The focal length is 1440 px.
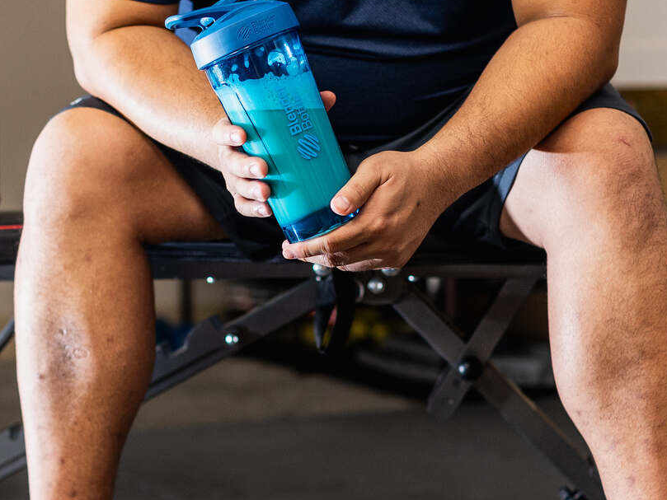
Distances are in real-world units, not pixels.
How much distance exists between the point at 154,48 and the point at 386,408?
1626 millimetres

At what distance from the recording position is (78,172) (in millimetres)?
1405

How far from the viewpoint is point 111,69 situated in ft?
4.76

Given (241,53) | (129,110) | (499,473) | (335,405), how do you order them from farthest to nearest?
(335,405), (499,473), (129,110), (241,53)

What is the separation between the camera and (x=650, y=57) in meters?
3.16

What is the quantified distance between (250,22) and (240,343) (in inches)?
19.8

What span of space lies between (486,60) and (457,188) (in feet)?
0.99

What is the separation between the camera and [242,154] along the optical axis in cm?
122

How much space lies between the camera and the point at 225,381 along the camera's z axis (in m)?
3.35

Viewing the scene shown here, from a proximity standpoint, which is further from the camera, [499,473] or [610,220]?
[499,473]

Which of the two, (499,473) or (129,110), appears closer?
(129,110)

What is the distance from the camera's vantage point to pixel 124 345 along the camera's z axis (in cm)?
142

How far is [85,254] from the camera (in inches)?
55.3

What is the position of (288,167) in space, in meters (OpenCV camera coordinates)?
(-0.04, -0.07, 1.21)

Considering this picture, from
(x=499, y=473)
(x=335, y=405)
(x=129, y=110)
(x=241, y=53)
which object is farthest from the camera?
(x=335, y=405)

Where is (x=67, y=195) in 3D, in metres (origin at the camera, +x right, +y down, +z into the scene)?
(-0.26, -0.05, 1.40)

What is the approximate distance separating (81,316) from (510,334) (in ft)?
6.45

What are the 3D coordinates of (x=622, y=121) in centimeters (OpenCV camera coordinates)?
(27, -12, 138)

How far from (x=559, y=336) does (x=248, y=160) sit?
1.16 feet

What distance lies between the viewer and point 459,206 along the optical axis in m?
1.52

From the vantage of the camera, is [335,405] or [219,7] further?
[335,405]

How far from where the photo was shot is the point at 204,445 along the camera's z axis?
8.52 feet

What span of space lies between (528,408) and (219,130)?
0.56 metres
